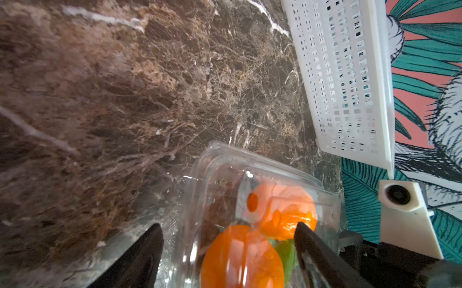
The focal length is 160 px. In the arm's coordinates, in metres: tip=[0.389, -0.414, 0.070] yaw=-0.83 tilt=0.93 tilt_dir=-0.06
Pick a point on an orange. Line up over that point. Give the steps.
Orange: at (242, 262)
Spot straight below the gripper: (185, 212)
Error right in the image ≈ 0.014 m
Error up in the image ≈ -0.021 m
Image right, in the arm's axes = (cos(yaw), sin(yaw)) = (cos(-0.83), sin(-0.83)) = (0.675, -0.738)
Image up, in the arm's axes = (-sin(yaw), cos(yaw)) = (0.738, 0.675)
Move = error right × image right + error up × image up = 0.014 × (0.675, -0.738) + (-0.021) × (0.738, 0.675) = (-0.006, -0.025) m
Goal = tip + move = (0.389, -0.414) + (-0.006, -0.025) = (0.383, -0.439) m
Distance to move = √((-0.006)² + (-0.025)²) = 0.026 m
Lined up before the move (within 0.02 m)? 0.026 ≥ 0.02, so no
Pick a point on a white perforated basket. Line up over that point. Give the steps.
White perforated basket: at (339, 32)
Spot straight below the gripper: (185, 212)
Error right in the image ≈ 0.167 m
Error up in the image ≈ 0.190 m
Image right, in the arm's axes = (cos(yaw), sin(yaw)) = (cos(-0.83), sin(-0.83)) = (0.675, -0.738)
Image up, in the arm's axes = (-sin(yaw), cos(yaw)) = (0.738, 0.675)
Move = error right × image right + error up × image up = 0.167 × (0.675, -0.738) + 0.190 × (0.738, 0.675) = (0.253, 0.005) m
Goal = tip + move = (0.389, -0.414) + (0.253, 0.005) = (0.642, -0.409) m
Distance to move = √(0.253² + 0.005²) = 0.253 m
Lined up before the move (within 0.02 m)? 0.253 ≥ 0.02, so no
